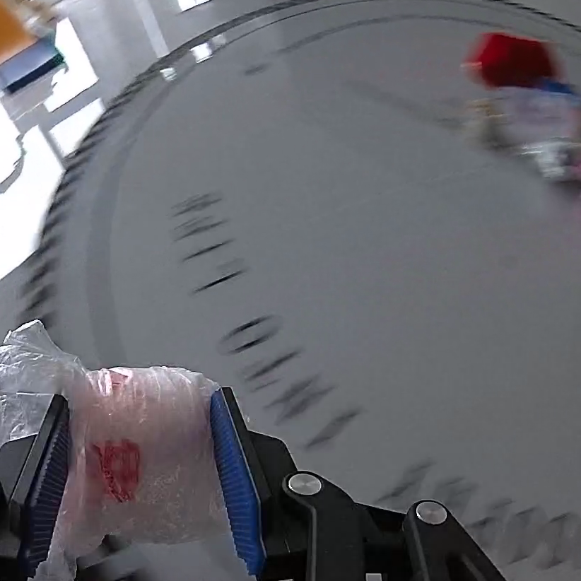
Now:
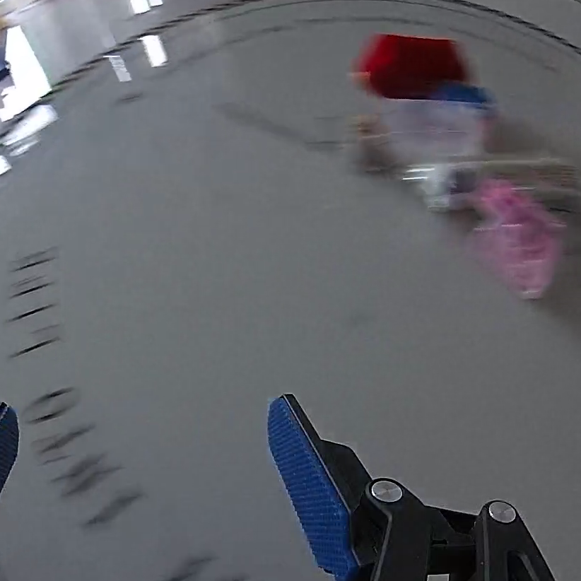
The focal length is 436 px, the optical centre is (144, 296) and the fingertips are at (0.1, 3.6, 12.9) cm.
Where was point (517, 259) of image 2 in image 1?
out of view
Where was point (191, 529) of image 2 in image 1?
[410, 438]
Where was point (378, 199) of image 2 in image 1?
[500, 169]
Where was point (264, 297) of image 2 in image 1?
[428, 242]
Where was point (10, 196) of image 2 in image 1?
[148, 148]
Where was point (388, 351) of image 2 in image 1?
[533, 289]
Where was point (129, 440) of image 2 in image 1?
[339, 362]
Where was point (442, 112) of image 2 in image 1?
[544, 100]
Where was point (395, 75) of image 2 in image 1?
[505, 67]
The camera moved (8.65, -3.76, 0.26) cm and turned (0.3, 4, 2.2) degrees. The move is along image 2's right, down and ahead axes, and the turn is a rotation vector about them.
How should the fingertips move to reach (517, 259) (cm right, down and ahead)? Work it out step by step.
In image 1: out of view, so can't triangulate
Depth: about 17.2 cm
Right of the camera: about 20.5 cm
Down from the camera: about -2.0 cm
From the fingertips = (right, down, depth) - fingertips = (20.5, -2.0, 17.2) - (0.1, 3.6, 12.9) = (20.4, -5.6, 4.3) cm
If I closed now, would that point be between the fingertips? no
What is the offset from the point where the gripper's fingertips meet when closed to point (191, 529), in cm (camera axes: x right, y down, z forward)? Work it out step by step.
In image 1: (410, 438)
Lens distortion: too large to triangulate
Depth: about 16.0 cm
Right of the camera: about 1.9 cm
Down from the camera: about 9.5 cm
From the fingertips = (right, down, depth) - fingertips = (1.9, 9.5, 16.0) - (0.1, 3.6, 12.9) = (1.8, 5.9, 3.1) cm
If I closed now, would that point be between the fingertips? no
